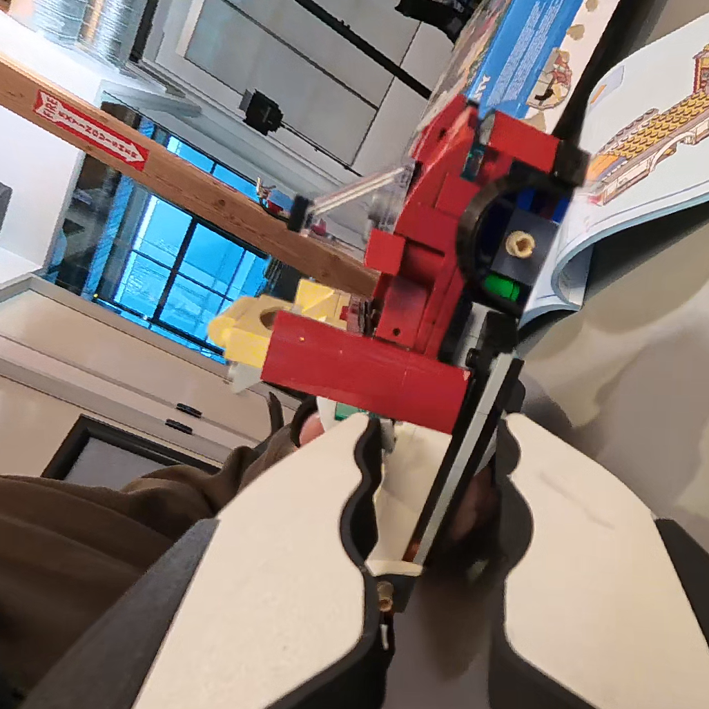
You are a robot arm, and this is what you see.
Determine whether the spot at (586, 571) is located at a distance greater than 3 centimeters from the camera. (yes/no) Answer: Yes
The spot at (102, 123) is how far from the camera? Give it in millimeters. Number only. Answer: 2991
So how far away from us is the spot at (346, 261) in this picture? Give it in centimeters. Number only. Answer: 309
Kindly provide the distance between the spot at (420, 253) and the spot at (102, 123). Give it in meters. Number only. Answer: 3.21
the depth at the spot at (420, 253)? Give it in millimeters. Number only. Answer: 135
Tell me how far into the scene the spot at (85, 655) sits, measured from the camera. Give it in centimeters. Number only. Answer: 7
